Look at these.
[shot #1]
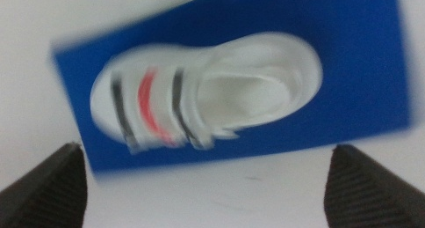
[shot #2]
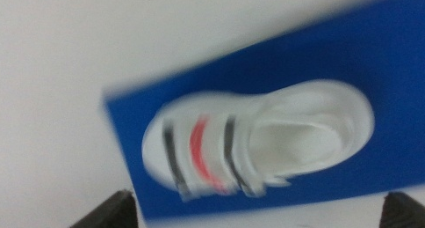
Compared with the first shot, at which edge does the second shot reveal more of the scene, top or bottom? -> top
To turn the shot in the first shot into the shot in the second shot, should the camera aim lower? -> no
